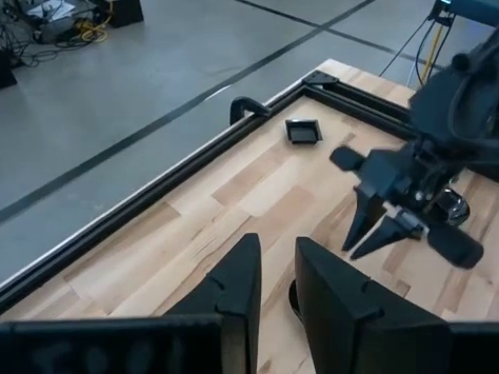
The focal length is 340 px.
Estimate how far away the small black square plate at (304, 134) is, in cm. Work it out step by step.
Real size ≈ 6.0 cm
Edges: (286, 131), (319, 131)
Size in pixels = 319 - 286 = 33 px
Depth = focal length × real size / size in pixels = 340 × 6.0 / 33 = 61.8 cm
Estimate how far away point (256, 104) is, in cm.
64.7
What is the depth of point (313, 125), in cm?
64.0
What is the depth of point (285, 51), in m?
2.754
